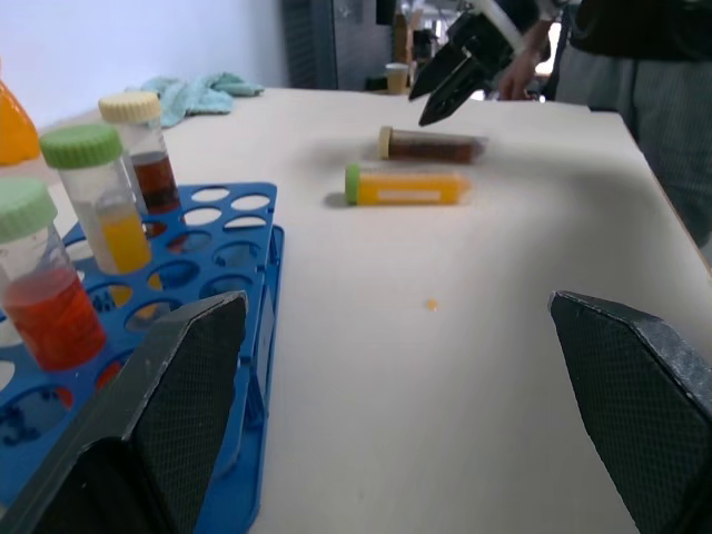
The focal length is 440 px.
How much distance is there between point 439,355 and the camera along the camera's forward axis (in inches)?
9.43

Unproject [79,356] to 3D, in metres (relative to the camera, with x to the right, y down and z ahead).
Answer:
(-0.114, 0.035, 0.181)

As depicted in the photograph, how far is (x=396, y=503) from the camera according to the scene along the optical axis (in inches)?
6.82

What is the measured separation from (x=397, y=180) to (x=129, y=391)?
349 millimetres

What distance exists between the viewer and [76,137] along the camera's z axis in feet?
0.656

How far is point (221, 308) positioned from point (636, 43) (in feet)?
3.460

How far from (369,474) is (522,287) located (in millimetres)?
165

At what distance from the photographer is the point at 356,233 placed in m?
0.353

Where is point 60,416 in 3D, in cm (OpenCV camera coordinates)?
(-11.4, 5.6, 16.9)

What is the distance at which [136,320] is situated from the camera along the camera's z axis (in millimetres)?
213

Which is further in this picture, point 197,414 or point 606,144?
point 606,144

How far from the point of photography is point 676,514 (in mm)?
62

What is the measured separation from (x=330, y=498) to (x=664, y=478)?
0.139 metres

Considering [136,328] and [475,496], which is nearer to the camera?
[475,496]

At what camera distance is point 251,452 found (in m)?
0.191

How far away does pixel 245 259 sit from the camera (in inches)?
10.20

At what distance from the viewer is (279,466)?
0.188m

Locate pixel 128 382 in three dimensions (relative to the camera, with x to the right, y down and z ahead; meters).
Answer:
(-0.032, 0.016, 0.062)

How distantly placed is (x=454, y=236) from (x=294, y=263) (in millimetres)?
127

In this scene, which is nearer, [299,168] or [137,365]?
[137,365]

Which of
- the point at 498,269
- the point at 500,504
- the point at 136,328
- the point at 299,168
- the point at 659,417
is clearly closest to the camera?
the point at 659,417

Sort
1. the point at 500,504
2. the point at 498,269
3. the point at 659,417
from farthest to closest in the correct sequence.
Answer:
the point at 498,269 > the point at 500,504 > the point at 659,417

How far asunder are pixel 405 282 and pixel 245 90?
58.0 centimetres
